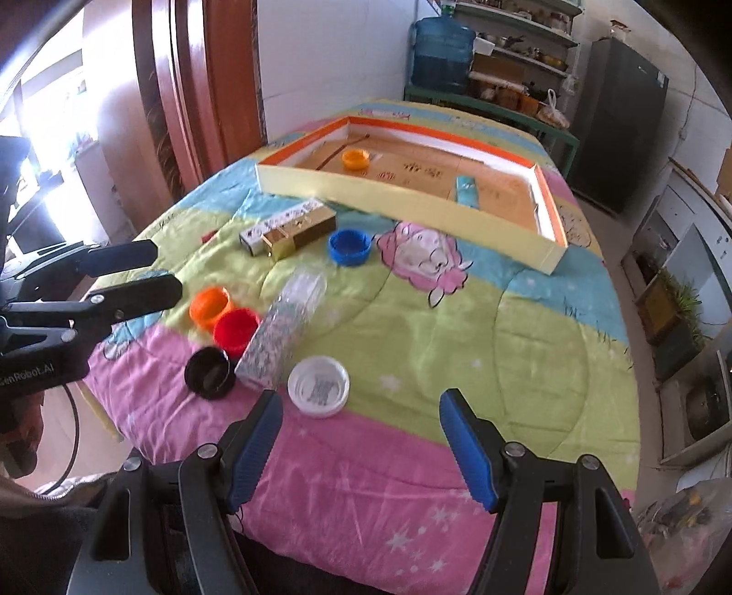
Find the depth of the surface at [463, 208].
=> 19.7 centimetres
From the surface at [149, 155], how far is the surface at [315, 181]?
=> 44.7 centimetres
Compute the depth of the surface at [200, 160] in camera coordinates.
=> 33.2 centimetres
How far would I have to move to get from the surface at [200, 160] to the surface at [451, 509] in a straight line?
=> 50.2 centimetres
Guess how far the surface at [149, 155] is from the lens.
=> 36.1 centimetres
